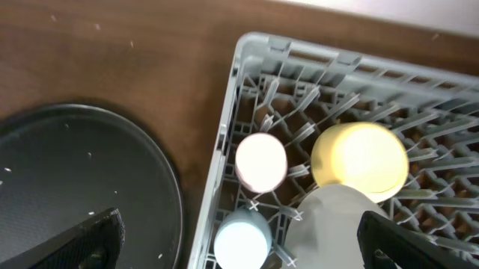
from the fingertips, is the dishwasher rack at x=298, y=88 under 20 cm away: no
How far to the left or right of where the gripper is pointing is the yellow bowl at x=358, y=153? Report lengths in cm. 14.7 cm to the right, more or less.
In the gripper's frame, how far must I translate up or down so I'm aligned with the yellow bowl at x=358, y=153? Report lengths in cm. It's 7.5 cm down in the gripper's frame.
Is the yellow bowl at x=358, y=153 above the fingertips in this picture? Yes.
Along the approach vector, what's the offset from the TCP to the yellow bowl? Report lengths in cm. 19.0 cm or so.
